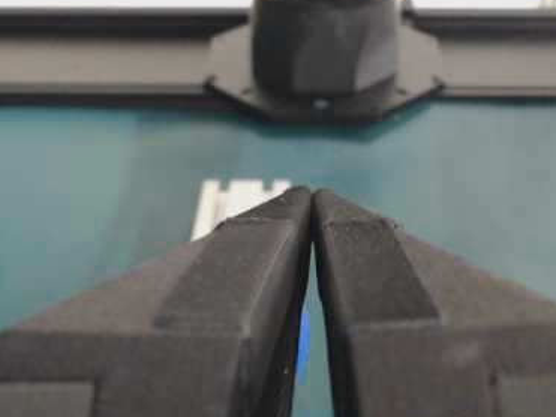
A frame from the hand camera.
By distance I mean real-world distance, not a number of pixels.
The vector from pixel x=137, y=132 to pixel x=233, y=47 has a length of 14.3 centimetres.
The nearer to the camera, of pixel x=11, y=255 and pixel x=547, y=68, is pixel x=11, y=255.
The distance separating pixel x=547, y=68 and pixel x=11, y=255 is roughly 52.2 centimetres.
